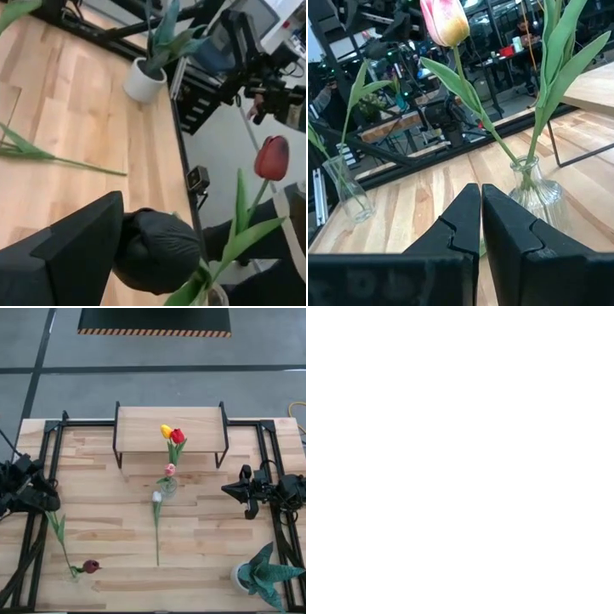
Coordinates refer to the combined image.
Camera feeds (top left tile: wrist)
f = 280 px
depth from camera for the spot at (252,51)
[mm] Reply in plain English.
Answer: Roughly 793 mm from the viewpoint.
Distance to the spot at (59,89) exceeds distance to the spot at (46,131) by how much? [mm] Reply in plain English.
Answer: Around 80 mm, I think.
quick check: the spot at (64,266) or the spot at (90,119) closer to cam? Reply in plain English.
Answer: I'd say the spot at (64,266).
